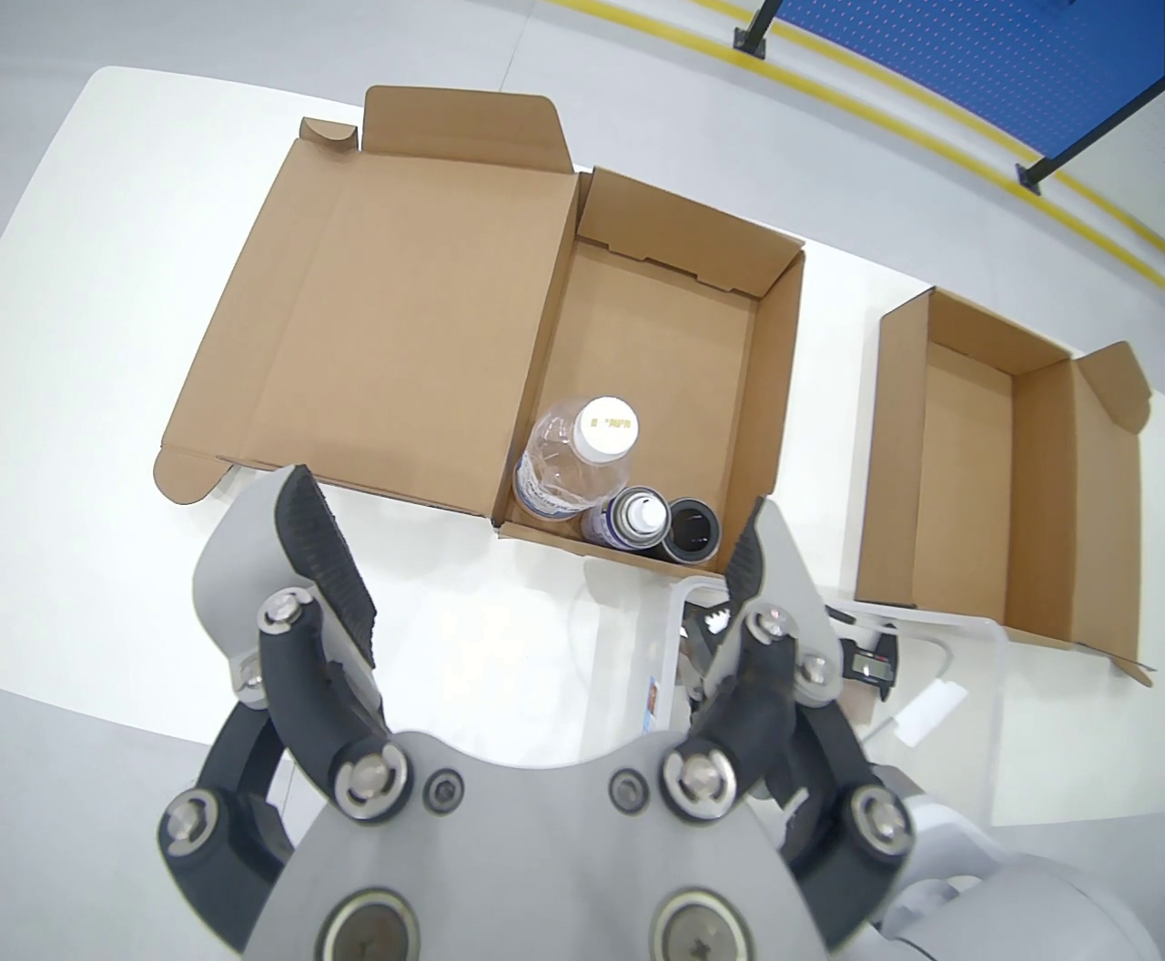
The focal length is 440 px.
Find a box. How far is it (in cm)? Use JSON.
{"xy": [426, 281], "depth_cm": 35.5}
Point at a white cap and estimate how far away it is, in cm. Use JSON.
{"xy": [604, 425], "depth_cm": 21.2}
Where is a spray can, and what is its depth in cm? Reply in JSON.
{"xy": [633, 521], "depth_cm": 29.9}
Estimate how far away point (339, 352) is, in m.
0.35
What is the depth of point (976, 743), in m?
0.33
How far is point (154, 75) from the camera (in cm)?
38.8
